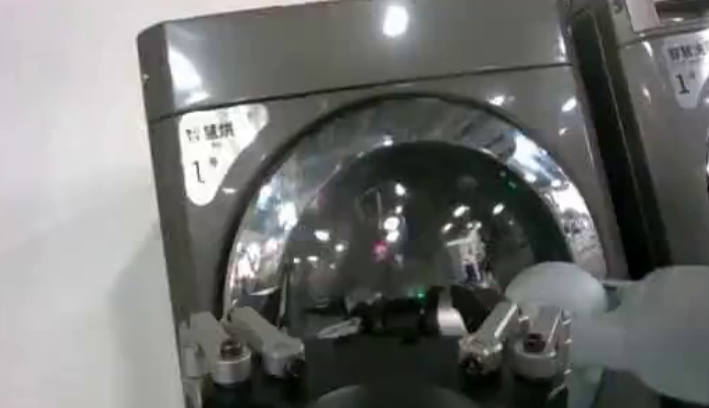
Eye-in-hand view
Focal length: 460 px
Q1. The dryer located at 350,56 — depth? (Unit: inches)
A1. 25.1 inches

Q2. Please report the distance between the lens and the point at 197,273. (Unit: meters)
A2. 0.590 meters

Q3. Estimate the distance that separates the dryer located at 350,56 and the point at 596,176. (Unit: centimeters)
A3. 41.0 centimeters

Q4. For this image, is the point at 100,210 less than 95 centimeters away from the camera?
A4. No

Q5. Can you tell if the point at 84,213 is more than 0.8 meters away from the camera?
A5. Yes

